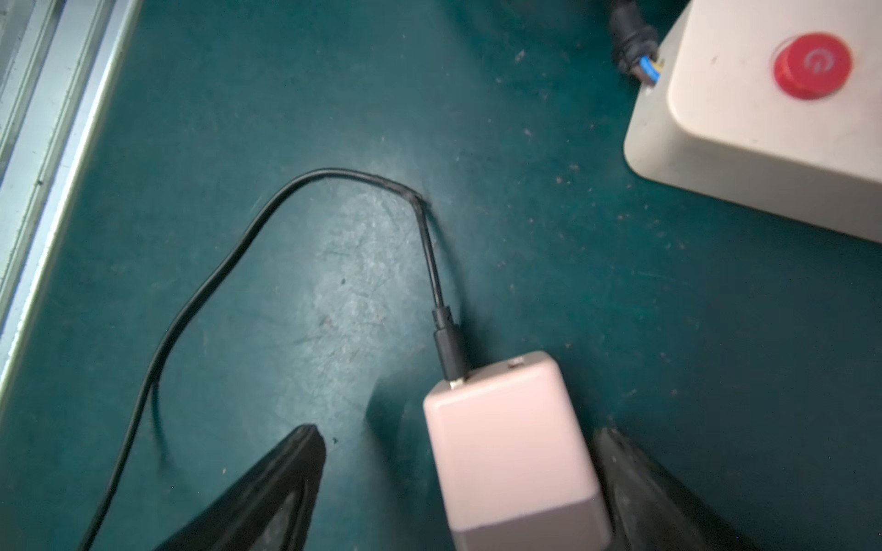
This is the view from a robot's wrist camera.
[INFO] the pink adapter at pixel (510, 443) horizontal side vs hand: right
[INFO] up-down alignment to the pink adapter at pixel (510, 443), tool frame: up 0.9 cm
